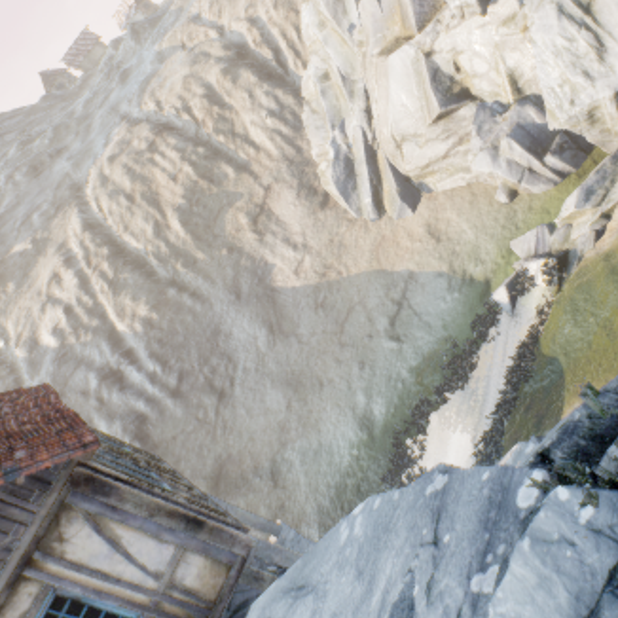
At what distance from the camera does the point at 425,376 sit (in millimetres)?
24609

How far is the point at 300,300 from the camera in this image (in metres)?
32.7

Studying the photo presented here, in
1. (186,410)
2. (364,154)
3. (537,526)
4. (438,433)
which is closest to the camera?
(537,526)

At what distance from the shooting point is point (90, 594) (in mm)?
9289

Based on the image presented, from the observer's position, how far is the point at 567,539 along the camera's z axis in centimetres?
536

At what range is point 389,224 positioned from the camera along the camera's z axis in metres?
29.9

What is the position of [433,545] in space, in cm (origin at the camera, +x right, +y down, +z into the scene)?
(133, 238, 675)

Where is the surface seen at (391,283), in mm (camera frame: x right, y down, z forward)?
(3941, -1354, 28439)

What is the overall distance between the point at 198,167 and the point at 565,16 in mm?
27891

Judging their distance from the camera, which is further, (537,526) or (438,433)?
(438,433)

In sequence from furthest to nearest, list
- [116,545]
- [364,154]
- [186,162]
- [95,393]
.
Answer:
[186,162] > [95,393] > [364,154] > [116,545]

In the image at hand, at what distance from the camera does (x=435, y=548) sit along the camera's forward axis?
6704 millimetres

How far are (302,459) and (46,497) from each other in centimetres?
1994

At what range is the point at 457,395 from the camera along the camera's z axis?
22.8 metres

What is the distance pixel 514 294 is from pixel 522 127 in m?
6.91

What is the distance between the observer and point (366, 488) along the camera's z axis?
24519 millimetres

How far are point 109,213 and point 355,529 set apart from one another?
1655 inches

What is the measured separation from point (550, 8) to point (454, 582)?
68.8 feet

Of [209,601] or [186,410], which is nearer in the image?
[209,601]

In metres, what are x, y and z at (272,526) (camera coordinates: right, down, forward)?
(-0.76, 4.90, 15.58)

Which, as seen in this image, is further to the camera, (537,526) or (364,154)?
(364,154)

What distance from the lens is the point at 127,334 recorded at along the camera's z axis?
39092mm

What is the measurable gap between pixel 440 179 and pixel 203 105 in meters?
22.7
